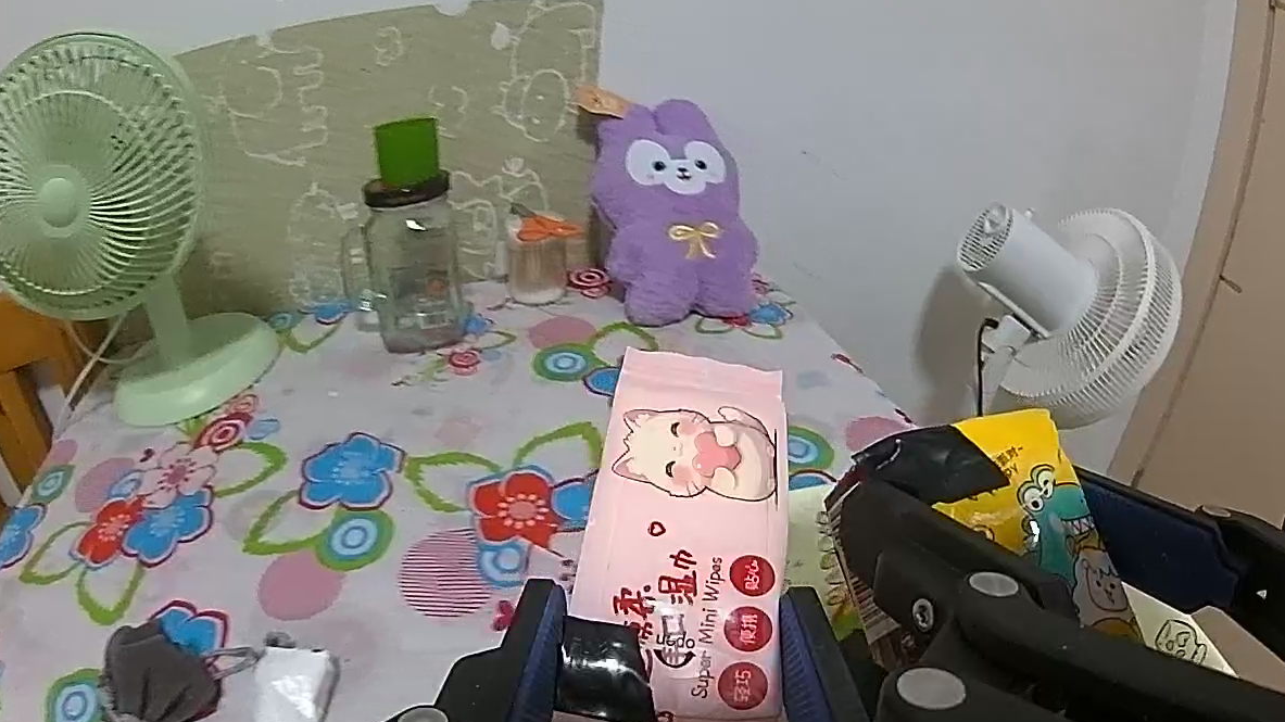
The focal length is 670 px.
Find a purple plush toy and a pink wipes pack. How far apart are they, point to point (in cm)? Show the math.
Purple plush toy: at (667, 176), depth ≈ 55.2 cm
Pink wipes pack: at (685, 529), depth ≈ 12.6 cm
Gap in the image plane ≈ 23.7 cm
Depth gap = 55.2 - 12.6 = 42.6 cm
Distance = sqrt(gap in the image plane^2 + depth gap^2) = sqrt(23.7^2 + 42.6^2) = 48.7 cm
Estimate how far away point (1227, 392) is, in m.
0.861
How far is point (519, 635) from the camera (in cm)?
9.9
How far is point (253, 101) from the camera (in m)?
0.478
